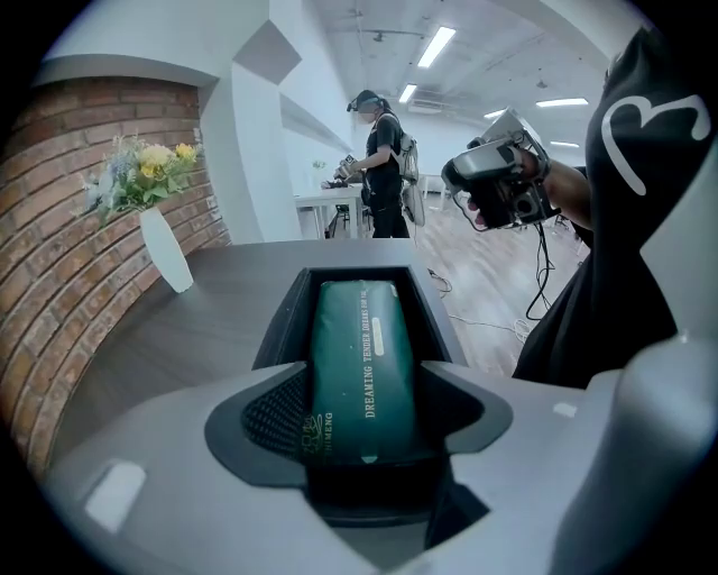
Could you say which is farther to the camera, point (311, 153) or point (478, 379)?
point (311, 153)

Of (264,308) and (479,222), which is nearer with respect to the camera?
(479,222)

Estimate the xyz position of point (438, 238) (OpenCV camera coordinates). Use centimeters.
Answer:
(115.0, -70.0, 235.1)

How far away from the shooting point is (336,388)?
0.076m

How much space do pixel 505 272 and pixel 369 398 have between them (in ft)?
7.755

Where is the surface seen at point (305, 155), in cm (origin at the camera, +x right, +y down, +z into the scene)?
(-54.0, -127.0, 137.0)

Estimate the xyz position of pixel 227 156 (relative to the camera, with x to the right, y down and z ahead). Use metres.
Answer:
(-0.504, -0.486, 0.443)

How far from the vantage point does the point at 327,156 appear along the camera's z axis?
2.005m

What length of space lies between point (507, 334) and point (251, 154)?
1849 mm

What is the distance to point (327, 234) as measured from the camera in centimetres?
221.0

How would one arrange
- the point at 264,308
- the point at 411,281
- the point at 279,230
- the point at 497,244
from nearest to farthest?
the point at 411,281 < the point at 264,308 < the point at 279,230 < the point at 497,244

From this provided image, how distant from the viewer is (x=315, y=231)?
1825 mm

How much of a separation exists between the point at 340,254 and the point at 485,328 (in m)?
1.255

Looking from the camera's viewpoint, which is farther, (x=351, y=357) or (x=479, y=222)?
(x=479, y=222)

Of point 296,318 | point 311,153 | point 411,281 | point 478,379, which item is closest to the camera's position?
point 478,379

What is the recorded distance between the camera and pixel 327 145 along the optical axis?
6.458 feet

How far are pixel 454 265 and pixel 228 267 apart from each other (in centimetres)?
198.7

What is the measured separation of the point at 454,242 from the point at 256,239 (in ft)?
8.196

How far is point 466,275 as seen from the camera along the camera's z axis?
5.285 ft

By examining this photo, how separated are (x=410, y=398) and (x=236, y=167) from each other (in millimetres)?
812

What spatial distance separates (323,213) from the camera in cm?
197.5

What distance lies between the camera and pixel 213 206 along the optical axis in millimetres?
534

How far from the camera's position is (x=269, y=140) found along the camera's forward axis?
58.5 centimetres
